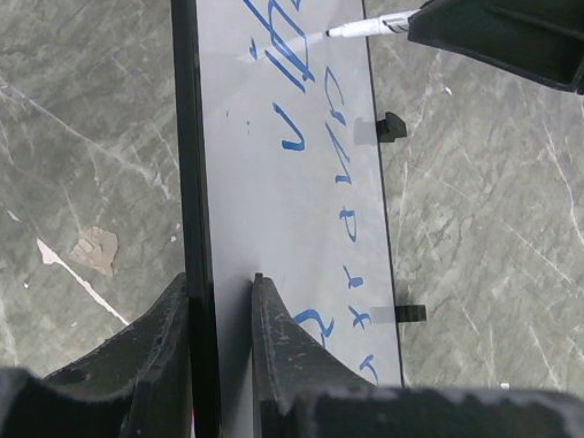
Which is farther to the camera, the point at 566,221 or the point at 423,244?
the point at 566,221

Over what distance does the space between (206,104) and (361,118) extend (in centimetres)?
23.8

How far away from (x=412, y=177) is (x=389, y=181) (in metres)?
0.022

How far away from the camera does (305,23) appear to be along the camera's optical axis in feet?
0.801

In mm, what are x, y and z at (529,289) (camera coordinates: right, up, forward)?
(209, -62, 456)

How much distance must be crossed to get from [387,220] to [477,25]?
210 millimetres

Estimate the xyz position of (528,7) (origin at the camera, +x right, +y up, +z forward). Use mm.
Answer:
(102, 92, 226)

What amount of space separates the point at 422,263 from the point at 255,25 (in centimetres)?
30.0

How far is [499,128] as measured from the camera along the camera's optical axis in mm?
474

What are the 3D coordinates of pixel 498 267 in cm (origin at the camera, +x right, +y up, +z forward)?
(18.0, -4.3, 45.1)

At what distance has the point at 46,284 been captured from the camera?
344mm

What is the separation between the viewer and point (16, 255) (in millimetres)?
342

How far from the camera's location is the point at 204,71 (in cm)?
13.5

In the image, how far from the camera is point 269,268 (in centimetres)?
16.2

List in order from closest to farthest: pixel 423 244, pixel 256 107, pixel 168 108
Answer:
1. pixel 256 107
2. pixel 168 108
3. pixel 423 244

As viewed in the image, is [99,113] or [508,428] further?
[99,113]

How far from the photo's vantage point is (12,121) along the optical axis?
0.355 meters

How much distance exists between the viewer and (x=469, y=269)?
44.3 centimetres

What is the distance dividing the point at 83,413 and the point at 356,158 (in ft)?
0.953

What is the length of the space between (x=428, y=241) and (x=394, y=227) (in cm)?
3.3

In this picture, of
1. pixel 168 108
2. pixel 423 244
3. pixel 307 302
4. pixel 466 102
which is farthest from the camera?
pixel 466 102

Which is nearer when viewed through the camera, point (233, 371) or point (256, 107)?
point (233, 371)

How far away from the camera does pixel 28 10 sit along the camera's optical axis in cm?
37.0
